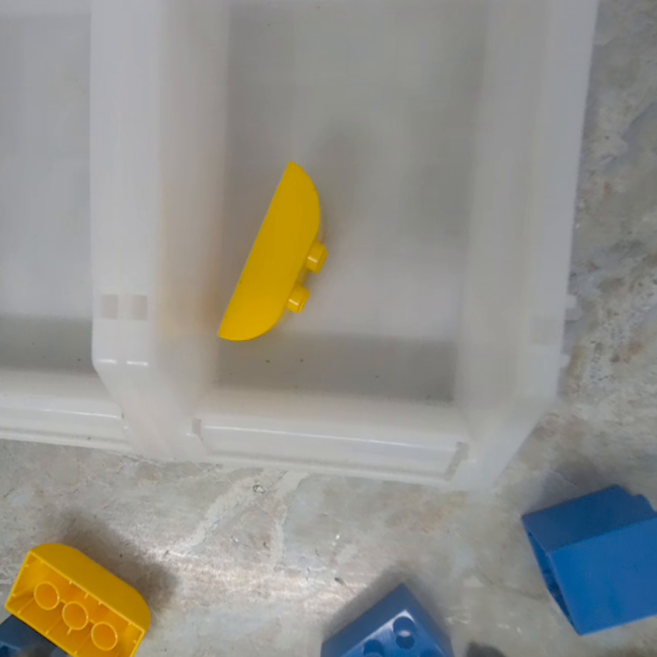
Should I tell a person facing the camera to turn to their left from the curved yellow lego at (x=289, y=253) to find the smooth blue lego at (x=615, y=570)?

Yes

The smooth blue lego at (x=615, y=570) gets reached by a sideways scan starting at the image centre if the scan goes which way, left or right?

Right

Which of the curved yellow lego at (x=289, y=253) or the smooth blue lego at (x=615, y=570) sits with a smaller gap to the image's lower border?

The smooth blue lego

